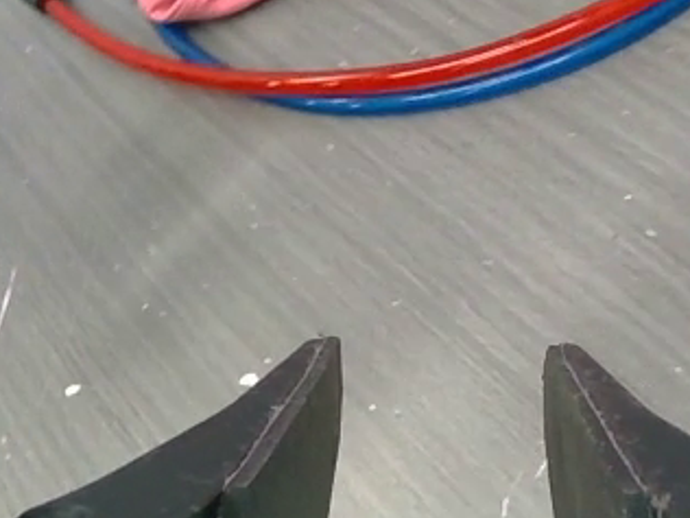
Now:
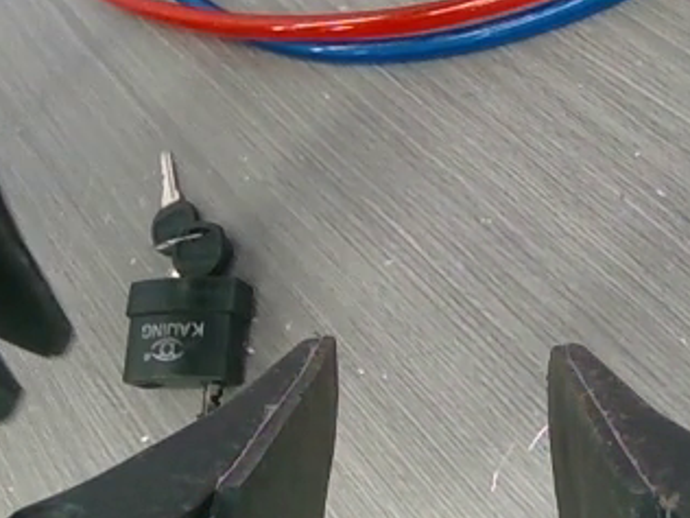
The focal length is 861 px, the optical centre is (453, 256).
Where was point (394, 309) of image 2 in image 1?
[402, 347]
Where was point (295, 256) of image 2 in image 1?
[305, 299]
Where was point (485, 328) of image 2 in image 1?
[491, 363]
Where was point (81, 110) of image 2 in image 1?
[89, 163]
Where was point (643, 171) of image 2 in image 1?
[633, 213]
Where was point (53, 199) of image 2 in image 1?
[63, 249]
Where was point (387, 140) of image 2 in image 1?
[390, 188]
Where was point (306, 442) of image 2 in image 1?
on the gripper
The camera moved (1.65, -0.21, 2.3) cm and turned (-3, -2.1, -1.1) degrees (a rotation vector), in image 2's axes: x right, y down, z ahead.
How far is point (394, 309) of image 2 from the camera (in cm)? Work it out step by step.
Match in image 1: (402, 347)
Lens distortion: small
Corrected for the turn = (402, 347) rotated by (3, 2.1, 1.1) degrees = (432, 301)
Disparity in x = 432 − 394 = 38 px
Pixels from centre = 432 − 453 = -21 px
Depth = (focal length × move right − pixels from centre × move ahead) / disparity = (861 × 1.65 − (-21) × 2.3) / 38 = (1420.65 − (-48.3)) / 38 = 1468.95 / 38 = 38.7 cm
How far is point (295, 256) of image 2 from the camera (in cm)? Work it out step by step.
Match in image 1: (305, 299)
Lens distortion: small
Corrected for the turn = (305, 299) rotated by (3, 2.1, 1.1) degrees = (337, 251)
Disparity in x = 337 − 295 = 42 px
Pixels from centre = 337 − 453 = -116 px
Depth = (focal length × move right − pixels from centre × move ahead) / disparity = (861 × 1.65 − (-116) × 2.3) / 42 = (1420.65 − (-266.8)) / 42 = 1687.45 / 42 = 40.2 cm
